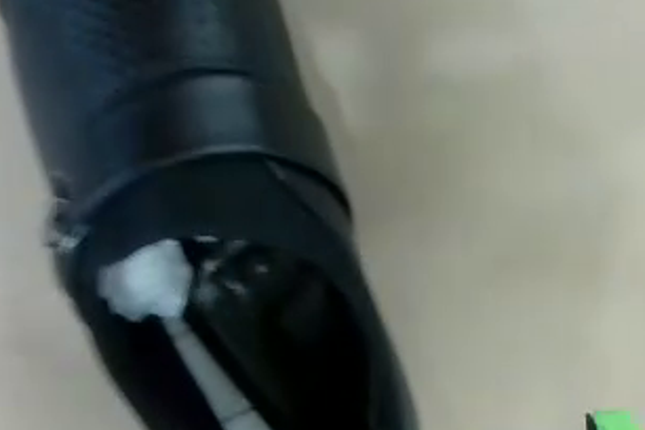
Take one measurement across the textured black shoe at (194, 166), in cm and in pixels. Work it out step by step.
True size ≈ 7.1 cm
Edges: (55, 213), (321, 124)
Apparent size = sqrt((321 - 55)^2 + (213 - 124)^2) = 280 px
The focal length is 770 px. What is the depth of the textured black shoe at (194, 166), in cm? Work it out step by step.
Depth = focal length * true size / apparent size = 770 * 7.1 / 280 = 19.5 cm
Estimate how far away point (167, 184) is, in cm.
16.6
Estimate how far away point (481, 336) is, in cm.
27.4
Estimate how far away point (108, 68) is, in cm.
18.1
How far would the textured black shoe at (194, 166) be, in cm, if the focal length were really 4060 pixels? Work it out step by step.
Depth = focal length * true size / apparent size = 4060 * 7.1 / 280 = 103.0 cm
